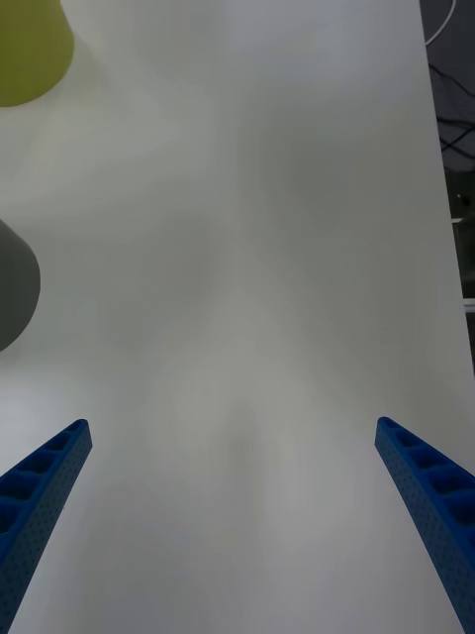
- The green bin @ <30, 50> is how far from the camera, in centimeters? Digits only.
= 43.1
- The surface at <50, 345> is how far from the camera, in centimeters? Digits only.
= 40.5
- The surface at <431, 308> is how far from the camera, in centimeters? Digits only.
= 38.8
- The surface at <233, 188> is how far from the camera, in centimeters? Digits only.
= 43.1
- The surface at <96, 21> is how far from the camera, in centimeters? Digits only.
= 50.2
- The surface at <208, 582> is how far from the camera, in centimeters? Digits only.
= 34.6
